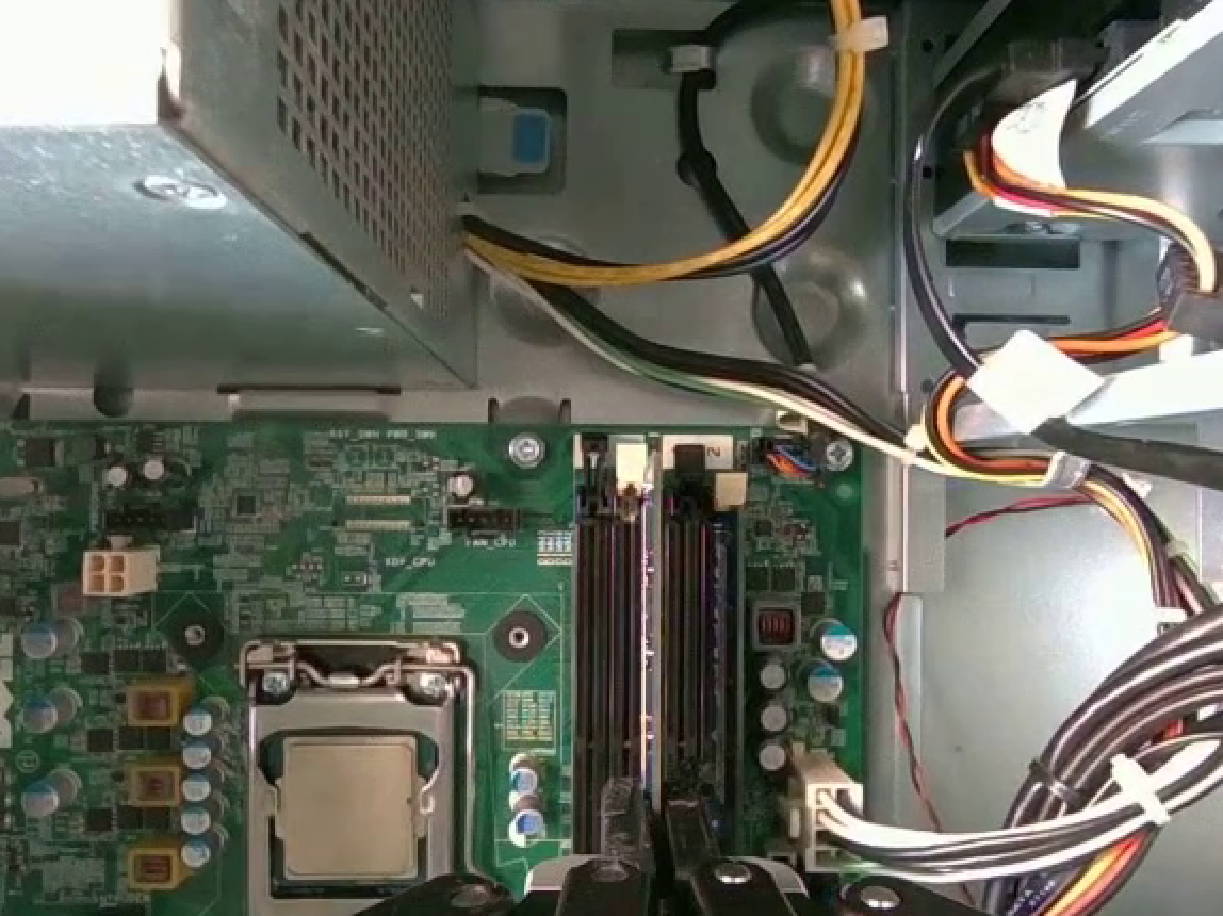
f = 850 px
Prompt: How wide should I open the fingers to get around the processor socket at (352, 795) in centimeters? Return JSON.
Response: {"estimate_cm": 3.2}

Prompt: hey which is further back, the power supply at (160, 199) or the motherboard at (352, 540)
Return JSON.
Response: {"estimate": "motherboard"}

Prompt: the depth at the processor socket at (352, 795) in centimeters? Return JSON.
Response: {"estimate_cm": 19.0}

